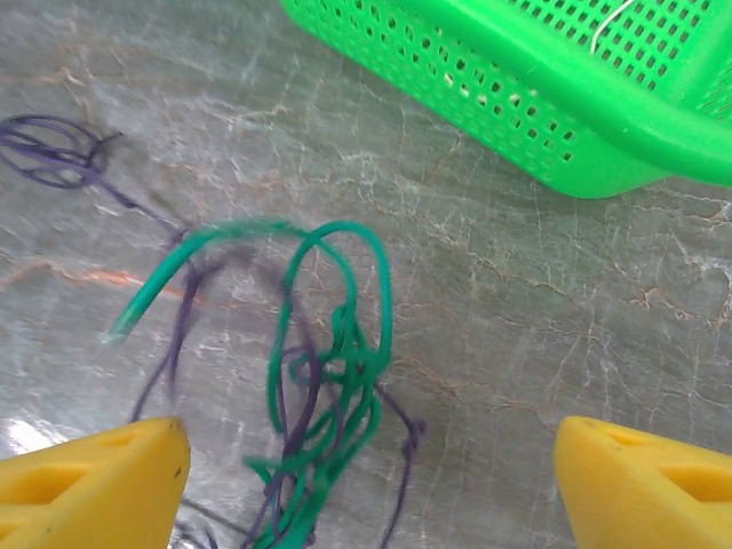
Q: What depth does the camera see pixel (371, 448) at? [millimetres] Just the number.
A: 175
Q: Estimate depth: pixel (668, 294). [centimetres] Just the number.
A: 19.2
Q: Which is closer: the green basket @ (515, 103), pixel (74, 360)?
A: green basket @ (515, 103)
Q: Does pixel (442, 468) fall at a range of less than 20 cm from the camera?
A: yes
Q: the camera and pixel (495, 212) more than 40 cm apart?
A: no
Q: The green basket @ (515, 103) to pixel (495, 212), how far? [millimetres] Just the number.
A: 58
